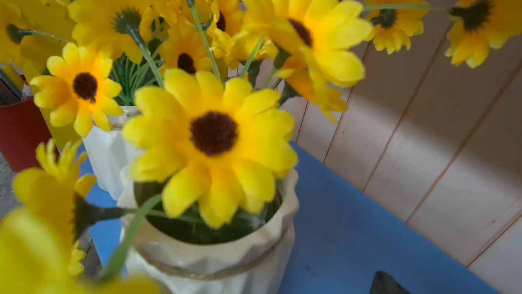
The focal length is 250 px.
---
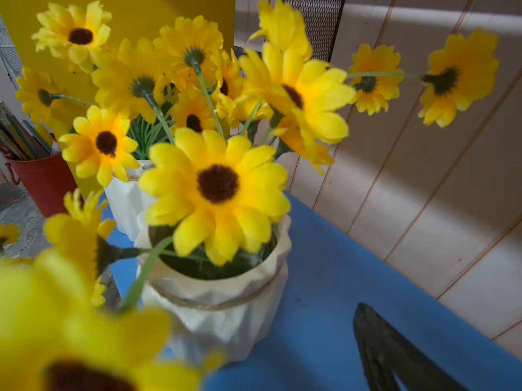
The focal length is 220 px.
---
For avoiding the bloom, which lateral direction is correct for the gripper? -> Left
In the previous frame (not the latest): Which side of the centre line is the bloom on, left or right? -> Right
